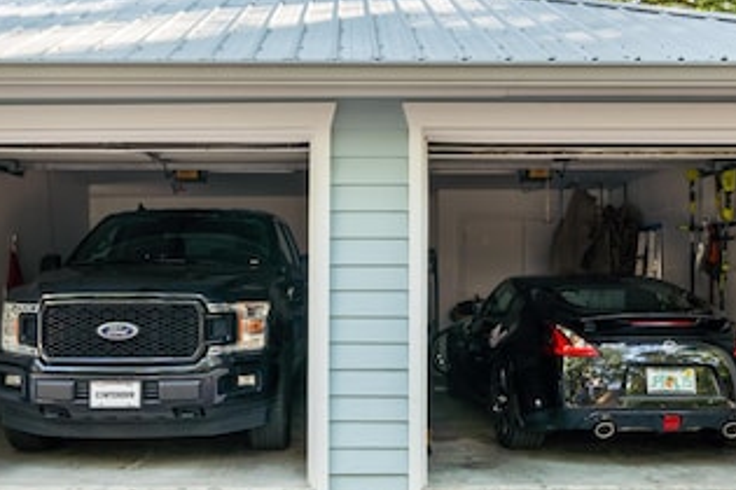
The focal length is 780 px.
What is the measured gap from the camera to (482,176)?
9707mm

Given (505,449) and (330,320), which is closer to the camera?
(330,320)

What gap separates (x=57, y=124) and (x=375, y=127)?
6.25ft

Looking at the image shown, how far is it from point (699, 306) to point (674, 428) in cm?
104

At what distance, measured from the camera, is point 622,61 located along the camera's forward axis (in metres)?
4.33

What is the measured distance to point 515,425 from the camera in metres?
5.61

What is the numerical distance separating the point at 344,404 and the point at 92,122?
2.27m

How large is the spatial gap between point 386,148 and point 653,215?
503 cm

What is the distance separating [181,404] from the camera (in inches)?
193

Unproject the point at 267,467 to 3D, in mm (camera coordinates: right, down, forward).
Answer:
(-675, 1503, 5179)

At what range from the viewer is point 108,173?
9.27 m

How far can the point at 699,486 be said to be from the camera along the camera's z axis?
15.6 ft

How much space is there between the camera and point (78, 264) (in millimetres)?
5933

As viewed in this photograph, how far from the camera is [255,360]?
17.0 ft

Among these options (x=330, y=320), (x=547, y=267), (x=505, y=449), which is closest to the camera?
(x=330, y=320)

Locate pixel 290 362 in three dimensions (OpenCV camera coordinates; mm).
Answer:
(-585, 901, 5897)

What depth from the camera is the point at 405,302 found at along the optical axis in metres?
4.67

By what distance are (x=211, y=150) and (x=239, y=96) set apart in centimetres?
60

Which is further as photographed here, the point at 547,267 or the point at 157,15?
the point at 547,267

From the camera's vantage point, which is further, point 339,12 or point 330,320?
point 339,12

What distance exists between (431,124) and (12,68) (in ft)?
7.73

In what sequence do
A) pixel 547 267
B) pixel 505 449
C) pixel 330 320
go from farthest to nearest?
pixel 547 267, pixel 505 449, pixel 330 320

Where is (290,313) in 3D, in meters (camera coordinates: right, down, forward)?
(-0.60, 0.54, 6.05)
